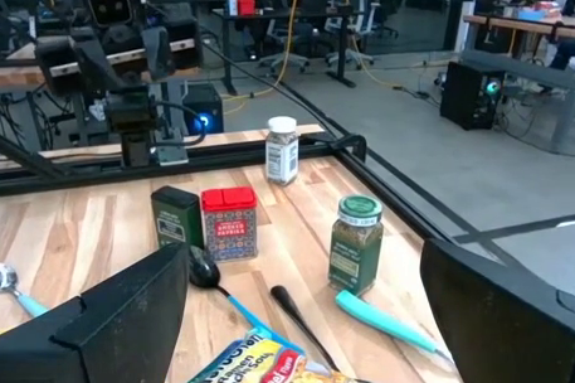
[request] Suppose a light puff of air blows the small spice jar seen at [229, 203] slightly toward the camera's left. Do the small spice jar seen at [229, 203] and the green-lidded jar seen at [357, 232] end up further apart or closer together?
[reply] Further apart
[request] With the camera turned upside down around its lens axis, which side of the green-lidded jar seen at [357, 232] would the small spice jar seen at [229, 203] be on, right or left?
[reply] Right
